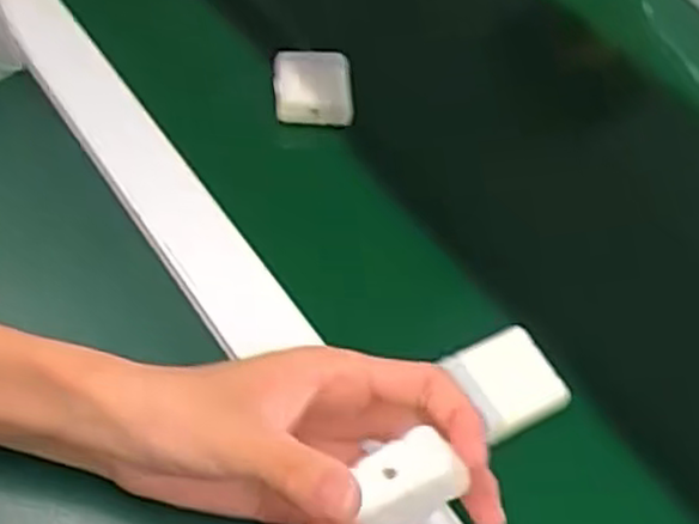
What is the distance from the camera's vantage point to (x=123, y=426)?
0.35 m

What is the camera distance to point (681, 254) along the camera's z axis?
0.73 meters

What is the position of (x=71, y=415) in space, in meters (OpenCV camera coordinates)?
(-0.108, 0.060, 0.357)

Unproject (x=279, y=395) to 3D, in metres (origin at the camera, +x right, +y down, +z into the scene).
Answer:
(-0.026, 0.050, 0.345)

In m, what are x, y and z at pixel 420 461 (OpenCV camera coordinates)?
(0.024, 0.068, 0.312)

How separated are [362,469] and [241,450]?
4.5cm

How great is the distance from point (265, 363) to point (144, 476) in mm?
67

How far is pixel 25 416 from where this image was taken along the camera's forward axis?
0.36m

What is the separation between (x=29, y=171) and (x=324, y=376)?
0.804 feet

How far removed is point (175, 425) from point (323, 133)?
0.26 m

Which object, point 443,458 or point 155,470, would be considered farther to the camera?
point 155,470

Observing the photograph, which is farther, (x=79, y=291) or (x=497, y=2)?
(x=497, y=2)

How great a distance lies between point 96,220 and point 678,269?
1.539ft

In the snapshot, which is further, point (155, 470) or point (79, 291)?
point (79, 291)

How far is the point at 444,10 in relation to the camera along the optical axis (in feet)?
3.35

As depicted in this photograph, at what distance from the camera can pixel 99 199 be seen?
504mm

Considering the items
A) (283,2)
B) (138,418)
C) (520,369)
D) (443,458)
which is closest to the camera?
(443,458)

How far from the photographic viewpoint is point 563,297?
80.9 centimetres

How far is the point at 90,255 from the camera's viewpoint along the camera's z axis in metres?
0.49

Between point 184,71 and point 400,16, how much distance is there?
487 mm

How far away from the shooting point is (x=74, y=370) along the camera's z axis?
0.36 m

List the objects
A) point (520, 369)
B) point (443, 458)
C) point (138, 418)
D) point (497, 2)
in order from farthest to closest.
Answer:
point (497, 2) > point (520, 369) > point (138, 418) > point (443, 458)

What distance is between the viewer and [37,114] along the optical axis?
52.1cm
